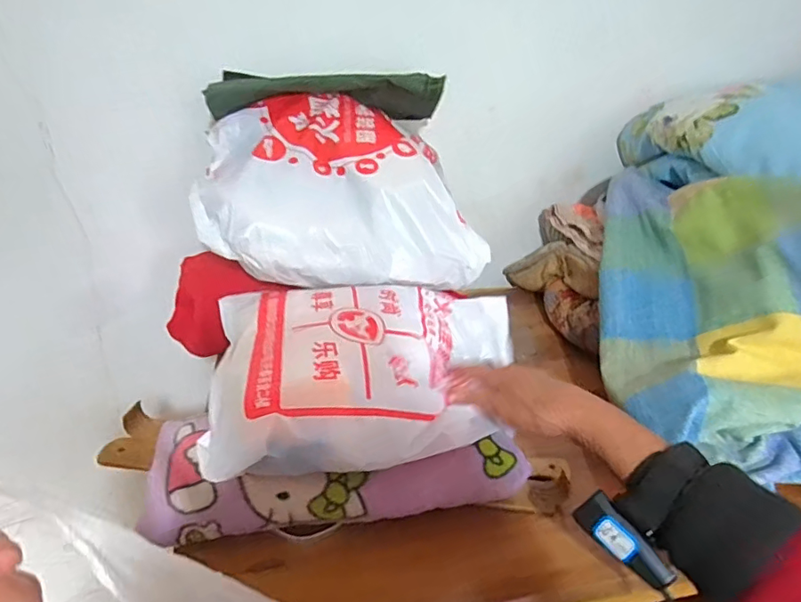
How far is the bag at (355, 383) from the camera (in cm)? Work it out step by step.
Endpoints: (211, 380), (513, 360)
Physical size ≈ 28.2 cm
Size in pixels = √((513 − 211)² + (380 − 360)²) = 303 px
Focal length ≈ 510 px
Distance from the camera = focal length × physical size / size in pixels = 510 × 28.2 / 303 = 47.5 cm
